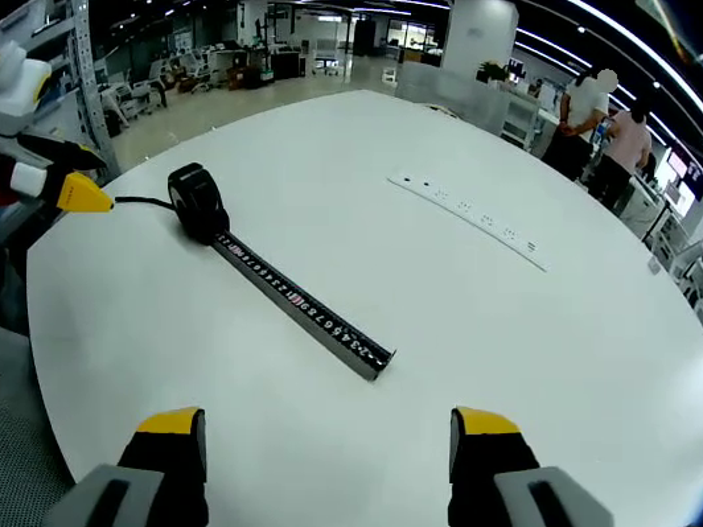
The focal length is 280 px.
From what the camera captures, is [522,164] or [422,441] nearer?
[422,441]

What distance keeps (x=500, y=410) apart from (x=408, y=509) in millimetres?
124

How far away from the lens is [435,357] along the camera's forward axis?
0.802 ft

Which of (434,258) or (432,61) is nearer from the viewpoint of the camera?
(434,258)

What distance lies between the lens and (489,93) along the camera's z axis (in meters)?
0.826

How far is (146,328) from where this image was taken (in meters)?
0.221

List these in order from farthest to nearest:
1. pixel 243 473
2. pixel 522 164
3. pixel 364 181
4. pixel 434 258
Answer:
pixel 522 164, pixel 364 181, pixel 434 258, pixel 243 473

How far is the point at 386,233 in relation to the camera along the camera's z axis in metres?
0.352

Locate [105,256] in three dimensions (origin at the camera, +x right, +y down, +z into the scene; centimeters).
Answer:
(-33.7, -1.6, 27.5)

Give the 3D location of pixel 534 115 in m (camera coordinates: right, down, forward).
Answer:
(1.749, -1.422, 1.960)

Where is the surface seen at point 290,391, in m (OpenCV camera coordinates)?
(-0.049, 0.104, 0.208)

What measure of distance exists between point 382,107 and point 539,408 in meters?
0.845

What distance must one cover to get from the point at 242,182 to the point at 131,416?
356 mm

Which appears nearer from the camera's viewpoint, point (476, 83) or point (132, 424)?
point (132, 424)

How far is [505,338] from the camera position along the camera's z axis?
26.6cm

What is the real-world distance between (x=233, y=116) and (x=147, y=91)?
207.0cm

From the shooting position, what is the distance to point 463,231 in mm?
378

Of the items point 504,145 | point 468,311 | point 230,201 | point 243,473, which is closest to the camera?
point 243,473

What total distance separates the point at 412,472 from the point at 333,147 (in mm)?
526

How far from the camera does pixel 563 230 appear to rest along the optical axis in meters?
0.447

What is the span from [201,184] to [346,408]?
0.272 meters

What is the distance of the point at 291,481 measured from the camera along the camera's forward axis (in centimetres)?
15.7

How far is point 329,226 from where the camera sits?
34.8cm
